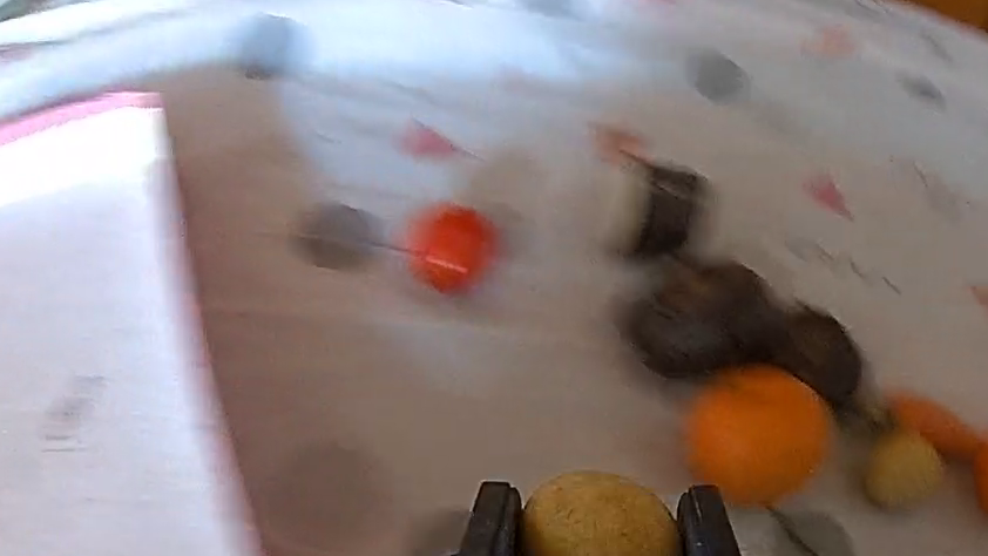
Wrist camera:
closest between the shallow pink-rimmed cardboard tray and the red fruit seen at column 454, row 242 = shallow pink-rimmed cardboard tray
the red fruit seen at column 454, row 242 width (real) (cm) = 2.8
